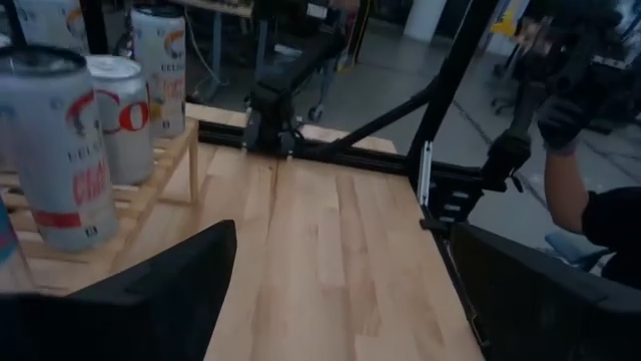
- gripper to the dark lid located at column 32, row 60 move?? left right up down fwd back
(Unit: cm) Number only. Count right and down and forward as positive.
= [-19.1, -5.9, 11.7]
- Relative to where the hand is now, is the pale can located at column 16, row 281 left or right?
= left
- To get the tool pointing straight at the silver cola can located at column 47, row 96, which way do I go and by how much, in cm? Number only. Use signs: + is right and down.
= [-18.1, -3.8]
- For the gripper to line up with the pale can located at column 16, row 281, what vertical move in the tool frame is needed, in cm? Number only. Count down as positive.
= 7.1
